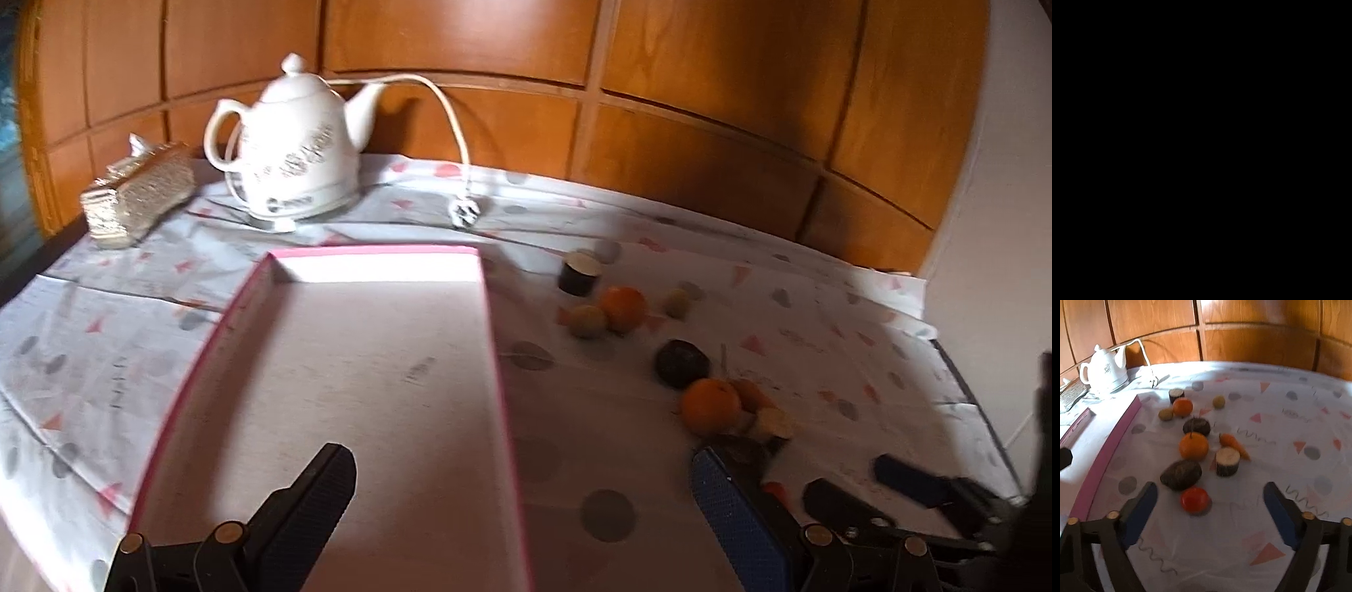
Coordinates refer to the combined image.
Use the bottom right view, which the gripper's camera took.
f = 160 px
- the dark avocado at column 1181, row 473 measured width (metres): 0.047
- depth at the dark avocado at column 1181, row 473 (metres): 0.170
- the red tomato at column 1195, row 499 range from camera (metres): 0.153
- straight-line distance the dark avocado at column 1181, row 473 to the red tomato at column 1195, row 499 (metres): 0.033
